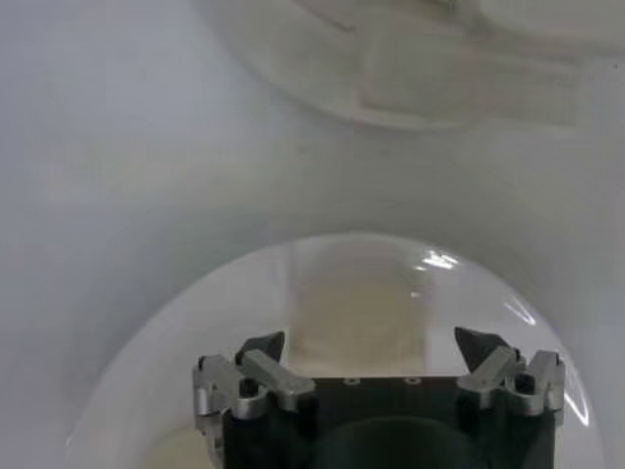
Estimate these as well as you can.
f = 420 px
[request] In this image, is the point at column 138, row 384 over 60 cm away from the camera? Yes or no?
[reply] no
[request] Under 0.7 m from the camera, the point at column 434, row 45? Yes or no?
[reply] yes
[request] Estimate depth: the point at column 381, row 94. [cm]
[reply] That's 27.0 cm.
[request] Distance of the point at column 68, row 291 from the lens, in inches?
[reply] Estimated at 9.7 in.
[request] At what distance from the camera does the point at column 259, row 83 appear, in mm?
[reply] Roughly 265 mm from the viewpoint.
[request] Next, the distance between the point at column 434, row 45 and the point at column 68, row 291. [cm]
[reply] About 27.1 cm, straight-line.
